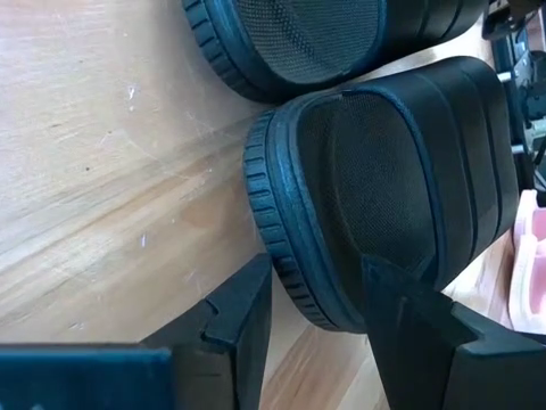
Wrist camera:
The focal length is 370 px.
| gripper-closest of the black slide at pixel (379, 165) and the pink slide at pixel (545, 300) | The black slide. |
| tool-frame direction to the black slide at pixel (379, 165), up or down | Up. |
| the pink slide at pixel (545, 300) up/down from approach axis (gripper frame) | Down by 190 mm. |
